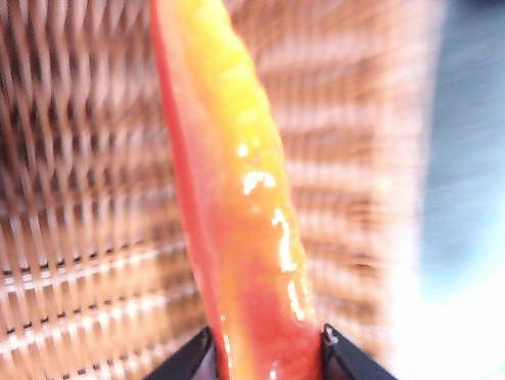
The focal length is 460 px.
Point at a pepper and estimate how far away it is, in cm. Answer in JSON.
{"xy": [246, 255], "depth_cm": 12.2}
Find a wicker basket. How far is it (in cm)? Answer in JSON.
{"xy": [76, 296], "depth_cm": 17.7}
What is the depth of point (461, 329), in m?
0.34
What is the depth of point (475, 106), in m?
0.29
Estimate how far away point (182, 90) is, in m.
0.12
